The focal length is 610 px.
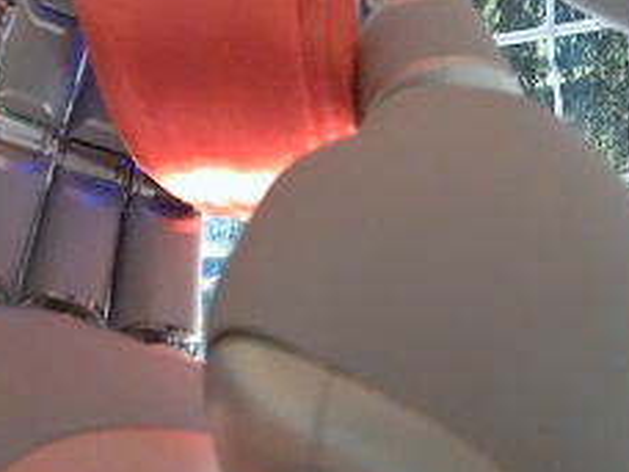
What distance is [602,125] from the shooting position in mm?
930

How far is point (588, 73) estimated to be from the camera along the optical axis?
2.957 feet

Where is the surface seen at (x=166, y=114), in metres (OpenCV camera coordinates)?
(-0.024, -0.018, 0.096)

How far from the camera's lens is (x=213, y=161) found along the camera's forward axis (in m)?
0.101

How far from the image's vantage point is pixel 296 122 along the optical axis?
9.4 cm

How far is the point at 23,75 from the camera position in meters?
0.096

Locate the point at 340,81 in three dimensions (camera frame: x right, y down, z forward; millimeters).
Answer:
(3, -22, 94)

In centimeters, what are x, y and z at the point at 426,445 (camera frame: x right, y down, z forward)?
(0.8, 1.5, 5.3)

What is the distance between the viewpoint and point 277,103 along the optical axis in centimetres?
9.2

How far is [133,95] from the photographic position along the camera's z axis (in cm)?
9.4

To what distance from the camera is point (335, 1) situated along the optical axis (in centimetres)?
9.3

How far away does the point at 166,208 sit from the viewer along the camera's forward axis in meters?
0.114
